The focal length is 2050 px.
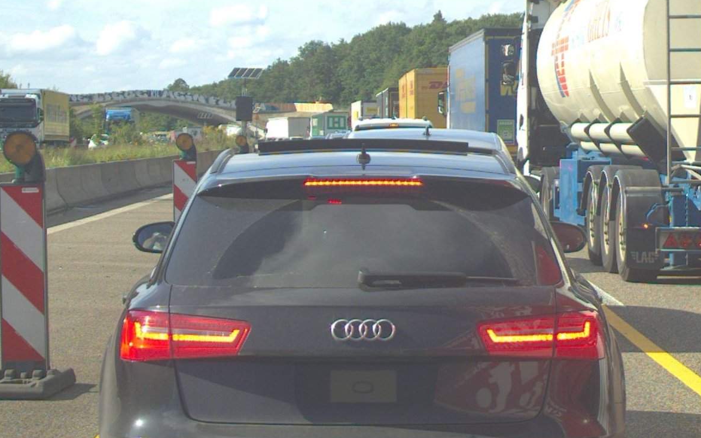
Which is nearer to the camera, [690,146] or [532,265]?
[532,265]

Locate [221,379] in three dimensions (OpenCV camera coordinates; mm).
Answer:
(-407, 506, 6529)

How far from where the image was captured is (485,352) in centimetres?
653

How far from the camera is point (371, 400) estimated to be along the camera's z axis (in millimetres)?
6506

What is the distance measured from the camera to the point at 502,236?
6594mm

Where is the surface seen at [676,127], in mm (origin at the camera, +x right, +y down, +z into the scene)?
(3273, -916, 20450)

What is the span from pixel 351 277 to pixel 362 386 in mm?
353

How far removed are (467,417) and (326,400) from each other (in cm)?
45

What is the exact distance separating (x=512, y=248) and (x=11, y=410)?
210 inches

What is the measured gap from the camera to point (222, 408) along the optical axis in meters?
6.59

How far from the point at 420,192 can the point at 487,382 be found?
0.72 meters

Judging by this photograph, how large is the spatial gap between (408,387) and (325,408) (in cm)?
29

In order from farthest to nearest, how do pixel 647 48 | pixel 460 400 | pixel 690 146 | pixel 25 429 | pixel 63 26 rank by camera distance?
pixel 647 48 → pixel 690 146 → pixel 63 26 → pixel 25 429 → pixel 460 400

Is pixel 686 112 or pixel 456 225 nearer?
pixel 456 225

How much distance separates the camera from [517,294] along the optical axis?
260 inches

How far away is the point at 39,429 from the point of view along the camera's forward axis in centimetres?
1068

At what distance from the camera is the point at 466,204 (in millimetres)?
6881

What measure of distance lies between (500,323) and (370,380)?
1.55 ft

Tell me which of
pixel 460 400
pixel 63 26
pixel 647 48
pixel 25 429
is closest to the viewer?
pixel 460 400

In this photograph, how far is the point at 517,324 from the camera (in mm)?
6567

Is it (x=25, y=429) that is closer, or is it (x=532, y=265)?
(x=532, y=265)

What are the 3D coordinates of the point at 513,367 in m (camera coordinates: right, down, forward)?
(0.52, 0.47, 6.52)

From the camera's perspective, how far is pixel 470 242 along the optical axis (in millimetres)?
6567
